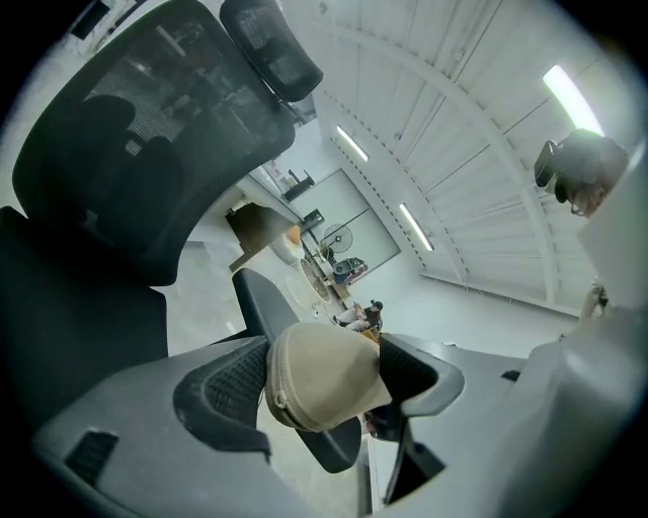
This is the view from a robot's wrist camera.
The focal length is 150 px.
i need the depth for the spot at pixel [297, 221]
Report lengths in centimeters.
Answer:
109.6 centimeters
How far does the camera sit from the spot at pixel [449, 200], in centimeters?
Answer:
213.7 centimeters
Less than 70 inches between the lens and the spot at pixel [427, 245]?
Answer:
Nope
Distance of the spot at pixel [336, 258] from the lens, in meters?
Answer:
5.012 meters
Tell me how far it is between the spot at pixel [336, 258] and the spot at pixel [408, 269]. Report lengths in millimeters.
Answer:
2392 millimeters
